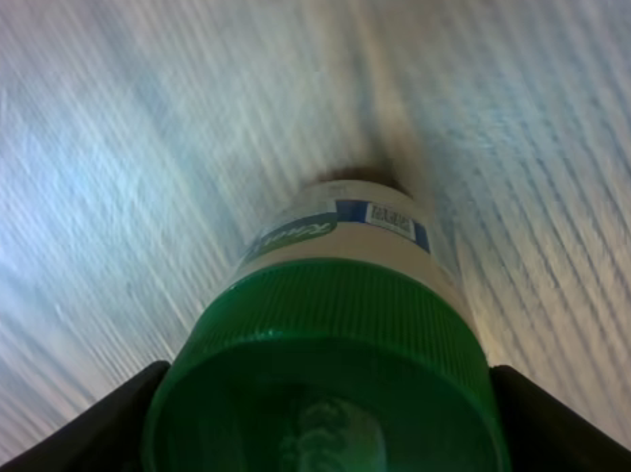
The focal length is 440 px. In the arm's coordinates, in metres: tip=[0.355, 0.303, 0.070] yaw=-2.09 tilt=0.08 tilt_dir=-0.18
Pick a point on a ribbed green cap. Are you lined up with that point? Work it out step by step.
Ribbed green cap: at (328, 327)
Spot straight below the gripper: (349, 250)
Error right in the image ≈ -0.001 m
Error up in the image ≈ 0.028 m, ignoring height (the point only appears below the landing spot because of the viewpoint)
Image right, in the arm's axes = (cos(yaw), sin(yaw)) = (cos(-2.09), sin(-2.09)) = (-0.496, -0.868)
Image up, in the arm's axes = (-sin(yaw), cos(yaw)) = (0.868, -0.496)
Move = error right · image right + error up · image up = -0.001 · (-0.496, -0.868) + 0.028 · (0.868, -0.496) = (0.025, -0.013) m
Target = tip + move = (0.355, 0.303) + (0.025, -0.013) = (0.380, 0.290) m
Distance to move = √(0.025² + (-0.013)²) = 0.028 m
Lined up (within 0.02 m)? 0.028 ≥ 0.02, so no
